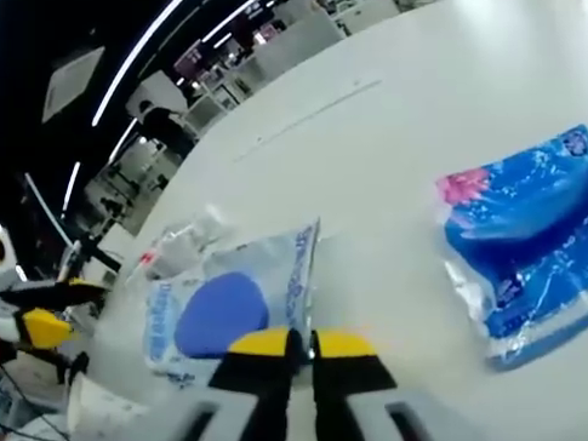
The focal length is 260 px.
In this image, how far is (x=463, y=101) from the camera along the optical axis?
178mm

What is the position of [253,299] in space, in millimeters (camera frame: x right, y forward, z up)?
(-29, 173, -57)

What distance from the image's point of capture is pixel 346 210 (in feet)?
0.631

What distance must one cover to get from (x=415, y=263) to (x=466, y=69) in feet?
0.816

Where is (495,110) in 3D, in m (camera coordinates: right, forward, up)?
(0.167, 0.147, 0.092)

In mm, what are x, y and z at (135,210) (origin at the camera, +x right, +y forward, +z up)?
(-3454, 4750, 216)

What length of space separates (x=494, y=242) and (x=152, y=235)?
0.621 m

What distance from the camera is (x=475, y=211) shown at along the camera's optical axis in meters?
0.111

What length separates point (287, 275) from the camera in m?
0.167

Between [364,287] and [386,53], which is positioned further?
[386,53]

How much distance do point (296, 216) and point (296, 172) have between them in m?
0.072

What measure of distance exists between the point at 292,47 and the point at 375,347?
1.303 metres

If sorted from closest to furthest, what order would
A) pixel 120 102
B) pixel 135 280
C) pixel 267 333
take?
pixel 267 333 → pixel 135 280 → pixel 120 102

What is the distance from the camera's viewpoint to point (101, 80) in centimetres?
296.2

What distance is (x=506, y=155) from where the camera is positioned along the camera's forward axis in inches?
4.81

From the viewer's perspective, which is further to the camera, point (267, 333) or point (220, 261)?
point (220, 261)

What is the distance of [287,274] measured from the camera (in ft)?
0.549

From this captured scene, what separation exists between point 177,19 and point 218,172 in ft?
17.184

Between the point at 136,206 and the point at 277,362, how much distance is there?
5874mm

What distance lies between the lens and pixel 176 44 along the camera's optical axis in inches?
168.63

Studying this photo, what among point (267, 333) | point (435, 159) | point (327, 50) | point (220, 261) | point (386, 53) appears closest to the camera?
point (267, 333)

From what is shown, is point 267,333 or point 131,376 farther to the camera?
point 131,376

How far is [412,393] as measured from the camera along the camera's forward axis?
0.191 ft
